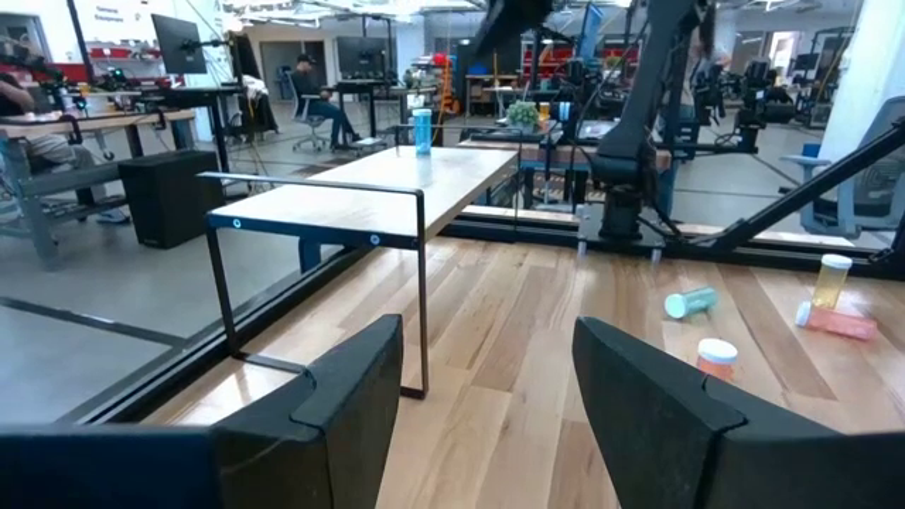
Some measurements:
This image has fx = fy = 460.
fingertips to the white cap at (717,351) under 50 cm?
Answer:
Yes
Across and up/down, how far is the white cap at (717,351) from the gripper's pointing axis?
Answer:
Right 18.5 cm, then down 12.6 cm
